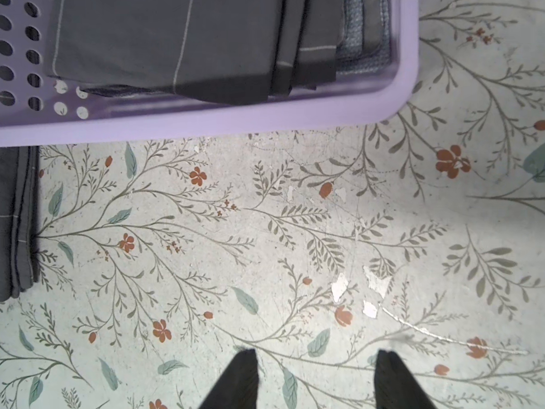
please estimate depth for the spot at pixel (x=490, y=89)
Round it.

16 cm.

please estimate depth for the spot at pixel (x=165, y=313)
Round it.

27 cm.

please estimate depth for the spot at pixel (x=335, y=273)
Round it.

20 cm.

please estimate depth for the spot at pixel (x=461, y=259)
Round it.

17 cm.

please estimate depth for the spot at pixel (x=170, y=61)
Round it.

20 cm.

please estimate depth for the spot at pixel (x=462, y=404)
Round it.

17 cm.

